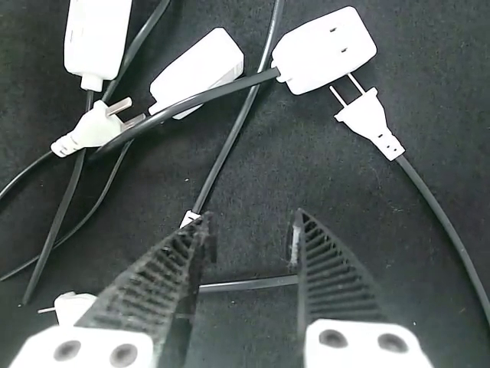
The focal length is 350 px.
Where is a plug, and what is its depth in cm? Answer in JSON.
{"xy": [99, 126], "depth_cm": 18.1}
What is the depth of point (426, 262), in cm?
19.5
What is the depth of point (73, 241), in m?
0.20
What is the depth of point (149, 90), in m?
0.20
